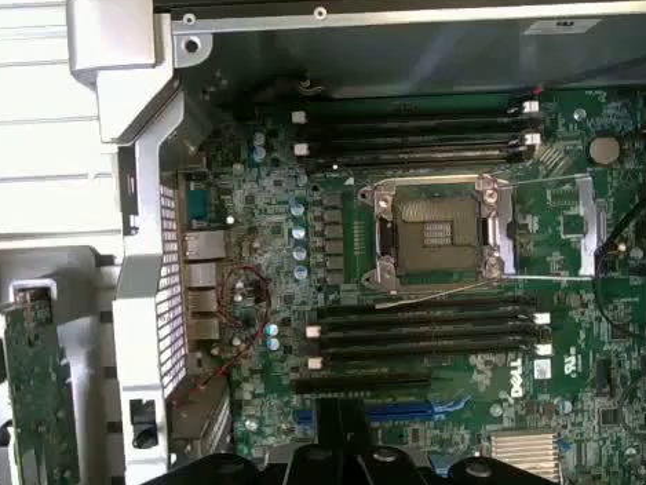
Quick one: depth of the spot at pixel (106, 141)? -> approx. 21.2 cm
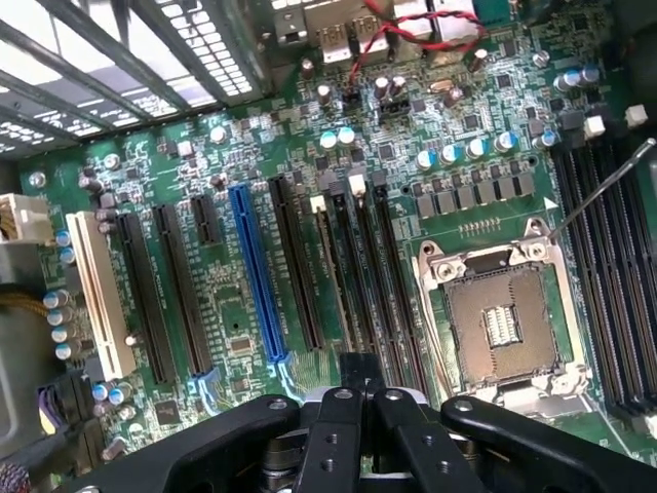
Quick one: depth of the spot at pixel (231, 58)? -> approx. 16.1 cm
